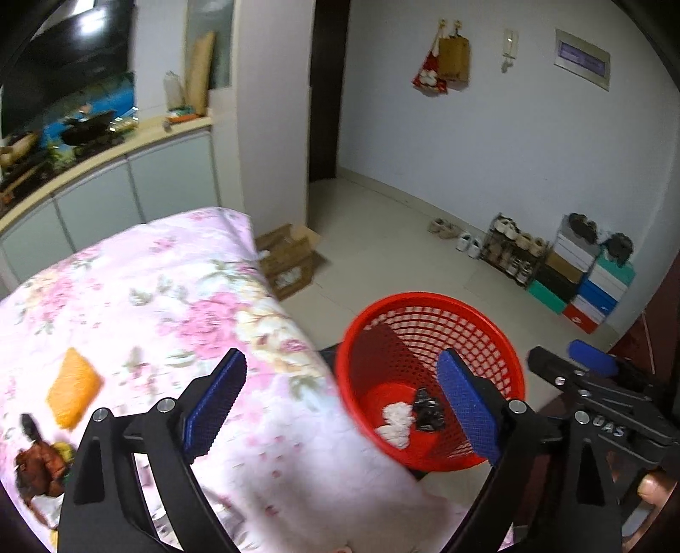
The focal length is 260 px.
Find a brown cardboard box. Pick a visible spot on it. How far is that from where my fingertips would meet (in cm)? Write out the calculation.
Where the fingertips would meet: pixel (338, 351), depth ~ 13.1 cm
Brown cardboard box: pixel (287, 266), depth ~ 109.1 cm
Forward = object depth - fingertip depth = 109.1 - 13.1 = 96.0 cm
Right of the fingertips ~ -22.0 cm
Down from the fingertips ~ -10.4 cm
Total distance = sqrt(forward**2 + right**2 + down**2) = sqrt(96.0**2 + (-22.0)**2 + (-10.4)**2) = 99.0 cm
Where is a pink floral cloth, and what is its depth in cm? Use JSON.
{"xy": [154, 302], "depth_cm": 24.2}
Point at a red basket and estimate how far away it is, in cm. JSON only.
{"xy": [390, 348], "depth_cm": 35.1}
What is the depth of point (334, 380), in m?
0.222
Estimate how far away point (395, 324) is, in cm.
32.2
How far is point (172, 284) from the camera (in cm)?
26.5
